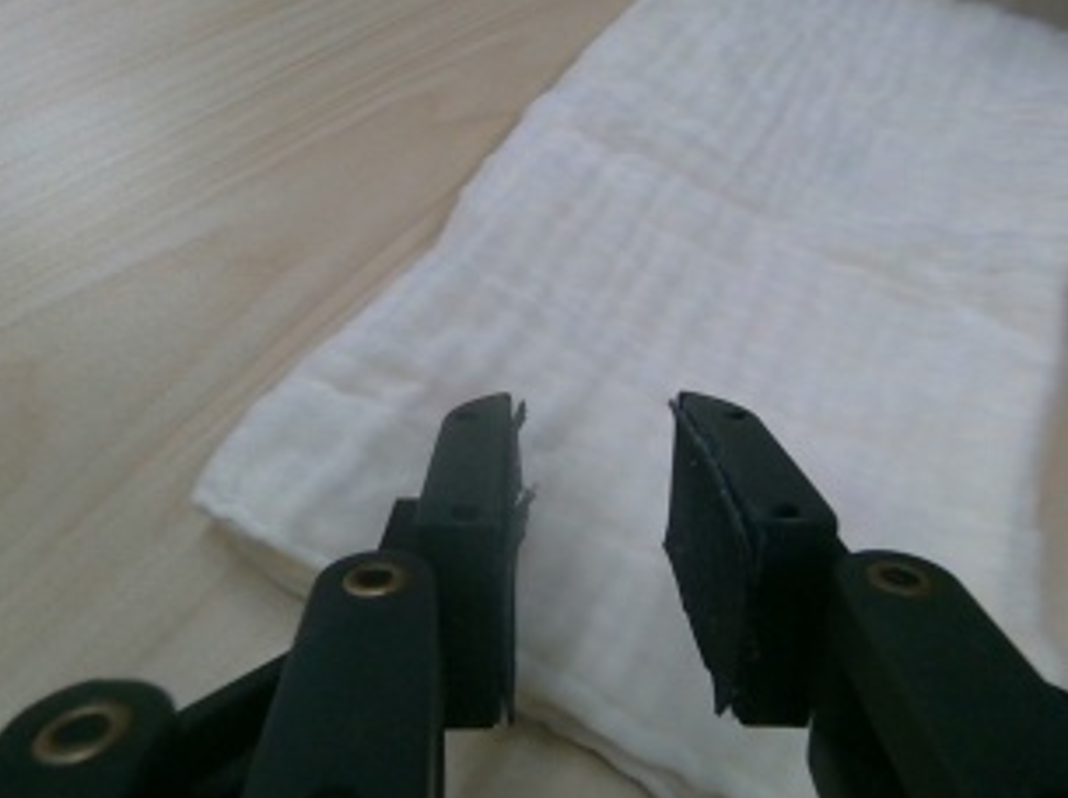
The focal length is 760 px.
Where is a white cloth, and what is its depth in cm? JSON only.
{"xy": [765, 225], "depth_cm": 19.6}
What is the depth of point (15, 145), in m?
0.18
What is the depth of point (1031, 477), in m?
0.16
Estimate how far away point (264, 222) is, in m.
0.18
